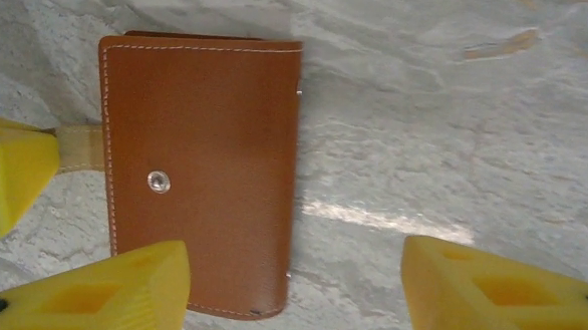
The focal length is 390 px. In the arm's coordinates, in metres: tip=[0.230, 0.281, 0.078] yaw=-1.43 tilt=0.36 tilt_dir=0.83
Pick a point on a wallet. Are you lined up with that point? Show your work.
Wallet: pixel (202, 108)
Where the gripper would land: (332, 173)
Error right in the picture ≈ -0.042 m
Error up in the picture ≈ 0.028 m
Picture right, in the arm's axes = (cos(yaw), sin(yaw)) = (cos(-1.43), sin(-1.43)) = (0.140, -0.990)
Picture up, in the arm's axes = (-sin(yaw), cos(yaw)) = (0.990, 0.140)
Move = error right × picture right + error up × picture up = -0.042 × (0.140, -0.990) + 0.028 × (0.990, 0.140) = (0.022, 0.045) m
Target = tip + move = (0.230, 0.281) + (0.022, 0.045) = (0.252, 0.326) m
Length of the move = √(0.022² + 0.045²) = 0.050 m
Lined up (within 0.02 m)? 0.050 ≥ 0.02, so no
